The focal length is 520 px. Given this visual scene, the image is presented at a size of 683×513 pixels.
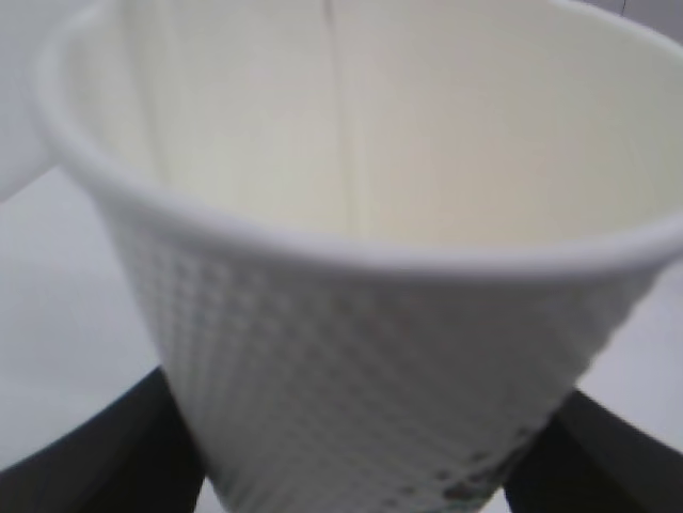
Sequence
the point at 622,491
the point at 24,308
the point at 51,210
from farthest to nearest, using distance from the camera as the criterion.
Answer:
the point at 51,210, the point at 24,308, the point at 622,491

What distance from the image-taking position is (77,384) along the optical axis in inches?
12.01

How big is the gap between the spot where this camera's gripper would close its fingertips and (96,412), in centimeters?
22.6

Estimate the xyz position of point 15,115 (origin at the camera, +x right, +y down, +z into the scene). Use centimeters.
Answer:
(-29.9, -11.3, 48.6)

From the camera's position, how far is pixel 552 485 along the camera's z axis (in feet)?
0.283

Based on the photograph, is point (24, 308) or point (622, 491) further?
point (24, 308)

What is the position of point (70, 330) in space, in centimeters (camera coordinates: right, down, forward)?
(-17.3, 5.8, 33.9)

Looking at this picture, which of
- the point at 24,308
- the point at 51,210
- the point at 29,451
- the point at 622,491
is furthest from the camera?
the point at 51,210

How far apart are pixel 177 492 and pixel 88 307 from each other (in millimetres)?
297

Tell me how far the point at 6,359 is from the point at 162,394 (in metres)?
0.290

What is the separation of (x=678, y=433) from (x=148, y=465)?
0.285m

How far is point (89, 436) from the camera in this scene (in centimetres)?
8.0

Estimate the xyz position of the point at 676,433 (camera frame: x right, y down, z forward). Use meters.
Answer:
(0.172, 0.100, 0.272)

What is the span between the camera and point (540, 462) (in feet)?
0.296

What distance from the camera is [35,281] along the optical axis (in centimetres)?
37.8

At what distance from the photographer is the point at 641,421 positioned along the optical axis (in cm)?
27.9

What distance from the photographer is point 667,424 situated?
0.277 metres

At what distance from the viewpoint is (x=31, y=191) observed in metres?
0.477

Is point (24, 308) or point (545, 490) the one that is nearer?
point (545, 490)

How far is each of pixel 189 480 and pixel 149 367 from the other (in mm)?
232

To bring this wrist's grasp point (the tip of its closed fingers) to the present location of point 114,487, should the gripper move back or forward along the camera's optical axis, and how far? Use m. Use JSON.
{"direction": "back", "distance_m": 0.050}

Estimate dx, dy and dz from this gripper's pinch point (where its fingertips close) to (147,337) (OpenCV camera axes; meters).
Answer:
(-0.124, 0.030, 0.212)

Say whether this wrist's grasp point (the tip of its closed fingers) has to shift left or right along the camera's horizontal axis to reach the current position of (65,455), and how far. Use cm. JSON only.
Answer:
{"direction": "left", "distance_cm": 4.1}

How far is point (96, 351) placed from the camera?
325 millimetres

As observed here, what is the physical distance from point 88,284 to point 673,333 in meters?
0.389
